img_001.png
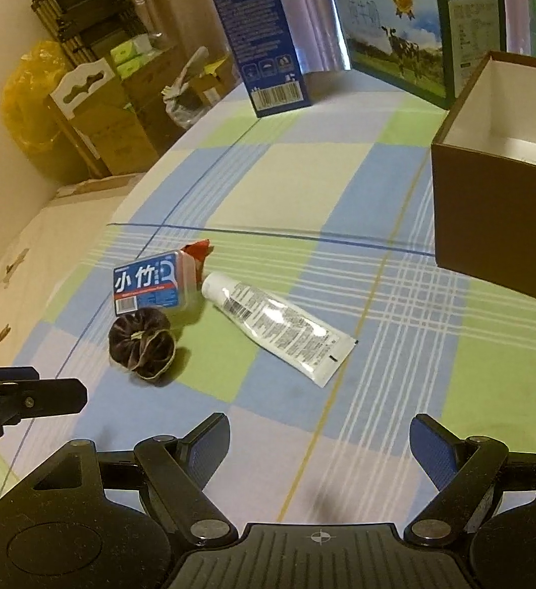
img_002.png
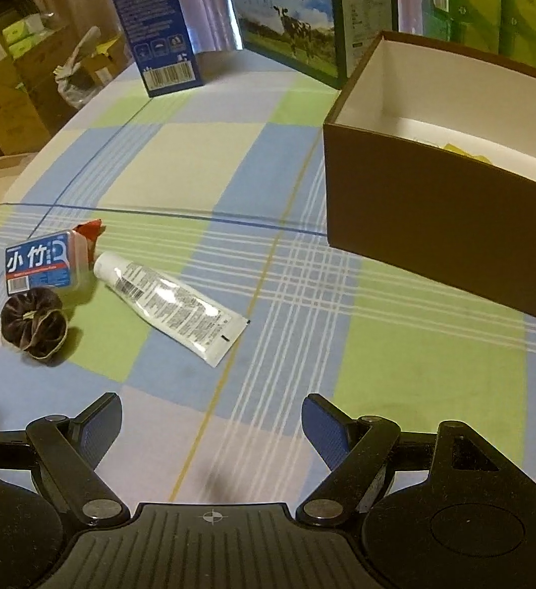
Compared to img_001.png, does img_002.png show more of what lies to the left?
No.
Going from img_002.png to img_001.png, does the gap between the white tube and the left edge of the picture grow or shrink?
Grow.
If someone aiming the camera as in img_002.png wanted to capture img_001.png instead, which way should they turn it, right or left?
Left.
